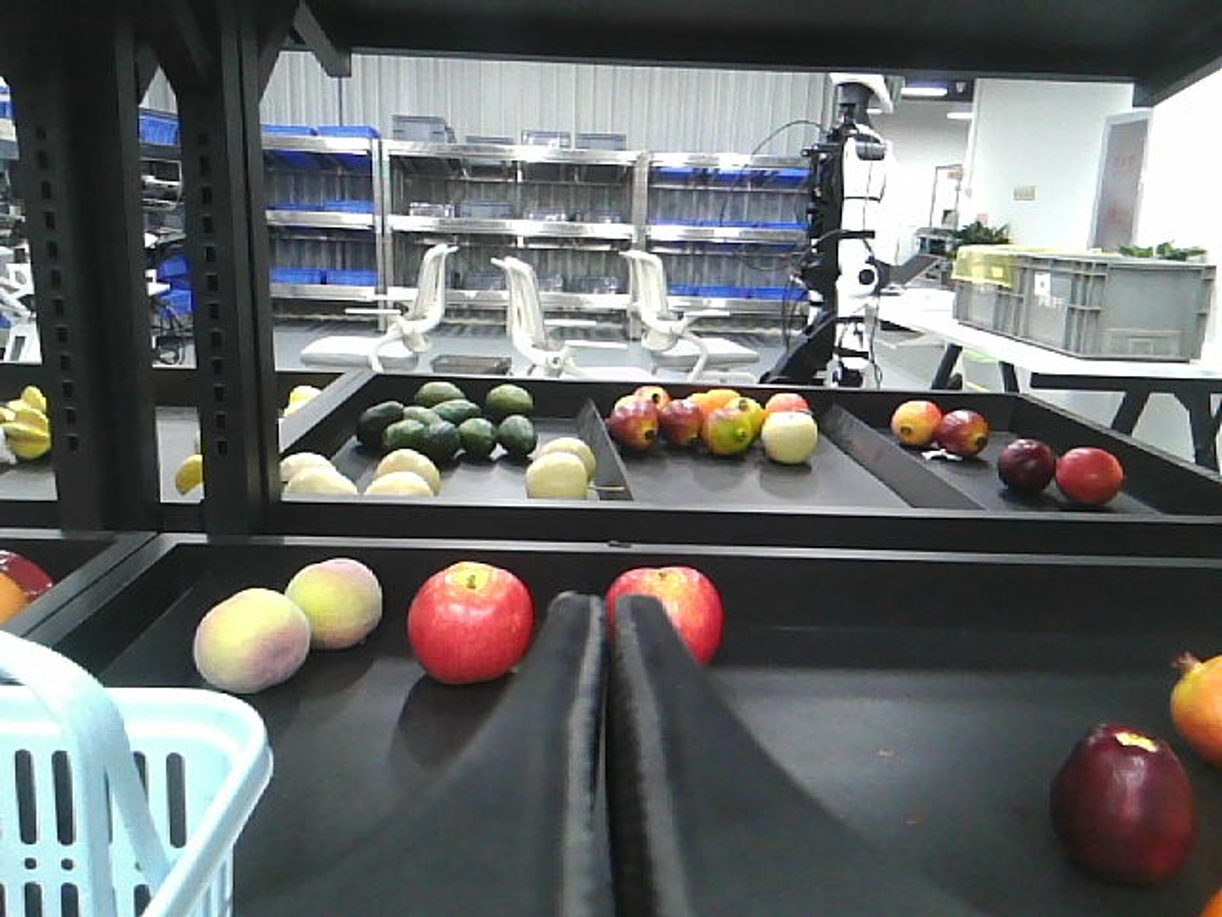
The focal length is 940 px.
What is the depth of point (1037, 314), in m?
2.263
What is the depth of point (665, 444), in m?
1.481
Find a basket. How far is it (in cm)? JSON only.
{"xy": [79, 736], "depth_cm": 26.0}
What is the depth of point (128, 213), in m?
0.850
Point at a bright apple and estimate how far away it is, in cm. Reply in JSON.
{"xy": [472, 610], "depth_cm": 71.5}
